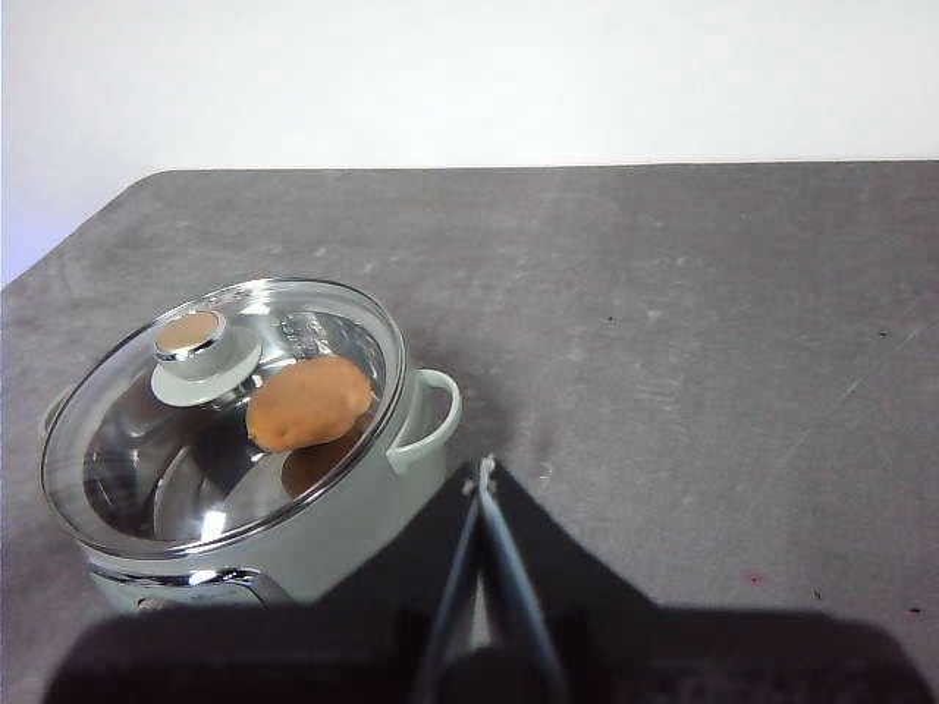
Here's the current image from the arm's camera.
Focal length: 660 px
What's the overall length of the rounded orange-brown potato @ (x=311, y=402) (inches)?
About 3.5 inches.
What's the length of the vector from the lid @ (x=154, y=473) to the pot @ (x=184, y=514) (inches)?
About 1.5 inches.
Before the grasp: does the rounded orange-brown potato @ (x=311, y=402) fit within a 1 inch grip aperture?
No.
